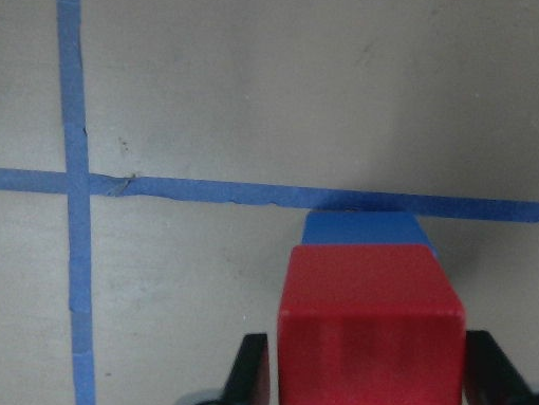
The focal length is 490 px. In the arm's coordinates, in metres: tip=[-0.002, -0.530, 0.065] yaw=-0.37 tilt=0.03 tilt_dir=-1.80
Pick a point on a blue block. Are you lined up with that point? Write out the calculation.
Blue block: pixel (364, 227)
Spot straight below the gripper: (364, 355)
Gap right in the image ≈ 0.003 m
Gap up in the image ≈ 0.032 m
Image right, in the arm's axes = (cos(yaw), sin(yaw)) = (cos(-0.37), sin(-0.37)) = (0.932, -0.362)
Image up, in the arm's axes = (-sin(yaw), cos(yaw)) = (0.362, 0.932)
Move = gap right · image right + gap up · image up = 0.003 · (0.932, -0.362) + 0.032 · (0.362, 0.932) = (0.014, 0.029) m
Target = tip + move = (-0.002, -0.530) + (0.014, 0.029) = (0.012, -0.501) m
Distance to move = √(0.014² + 0.029²) = 0.032 m
Lined up (within 0.02 m)? 0.032 ≥ 0.02, so no
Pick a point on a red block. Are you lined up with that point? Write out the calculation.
Red block: pixel (369, 349)
Spot straight below the gripper: (364, 355)
Gap right in the image ≈ 0.000 m
Gap up in the image ≈ 0.017 m
Image right, in the arm's axes = (cos(yaw), sin(yaw)) = (cos(-0.37), sin(-0.37)) = (0.932, -0.362)
Image up, in the arm's axes = (-sin(yaw), cos(yaw)) = (0.362, 0.932)
Move = gap right · image right + gap up · image up = 0.000 · (0.932, -0.362) + 0.017 · (0.362, 0.932) = (0.006, 0.016) m
Target = tip + move = (-0.002, -0.530) + (0.006, 0.016) = (0.004, -0.514) m
Distance to move = √(0.006² + 0.016²) = 0.017 m
Lined up (within 0.02 m)? 0.017 < 0.02, so yes
